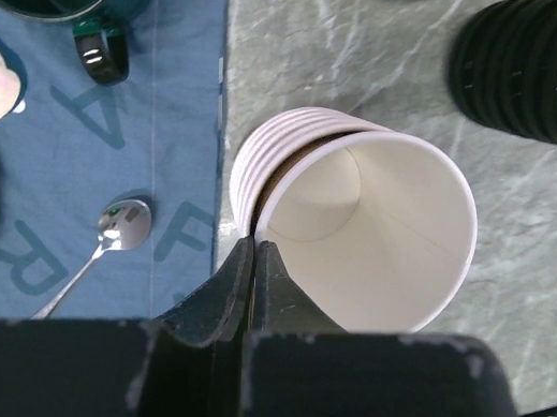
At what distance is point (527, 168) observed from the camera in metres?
0.35

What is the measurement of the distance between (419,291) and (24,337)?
172 mm

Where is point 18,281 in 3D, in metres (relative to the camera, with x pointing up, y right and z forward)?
(-0.058, -0.206, 0.330)

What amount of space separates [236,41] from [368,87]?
0.10 meters

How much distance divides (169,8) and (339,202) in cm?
17.9

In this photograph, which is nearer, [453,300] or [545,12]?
[545,12]

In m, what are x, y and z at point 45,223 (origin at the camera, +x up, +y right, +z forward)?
(-0.011, -0.178, 0.318)

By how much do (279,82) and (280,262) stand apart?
0.713 feet

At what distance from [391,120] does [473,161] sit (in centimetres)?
7.9

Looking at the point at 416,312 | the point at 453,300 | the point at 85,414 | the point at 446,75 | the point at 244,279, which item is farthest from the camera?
the point at 453,300

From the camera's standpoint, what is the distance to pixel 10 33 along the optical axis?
27.3cm

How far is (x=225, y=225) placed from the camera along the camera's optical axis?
0.34 meters

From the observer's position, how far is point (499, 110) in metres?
0.27

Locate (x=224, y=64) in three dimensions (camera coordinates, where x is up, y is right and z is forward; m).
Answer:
(0.103, -0.038, 0.299)

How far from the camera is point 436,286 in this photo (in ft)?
0.58

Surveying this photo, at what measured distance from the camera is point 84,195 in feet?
1.03

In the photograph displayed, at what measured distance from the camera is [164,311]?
1.149 feet

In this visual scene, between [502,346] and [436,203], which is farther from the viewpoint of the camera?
[502,346]

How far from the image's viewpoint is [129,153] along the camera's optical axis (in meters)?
0.30

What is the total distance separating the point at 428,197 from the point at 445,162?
29 millimetres

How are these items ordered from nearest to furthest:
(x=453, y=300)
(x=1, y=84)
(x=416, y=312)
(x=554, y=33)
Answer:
(x=416, y=312)
(x=554, y=33)
(x=1, y=84)
(x=453, y=300)

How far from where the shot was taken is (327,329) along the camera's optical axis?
0.248 ft

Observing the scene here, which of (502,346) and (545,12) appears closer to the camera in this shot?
(545,12)
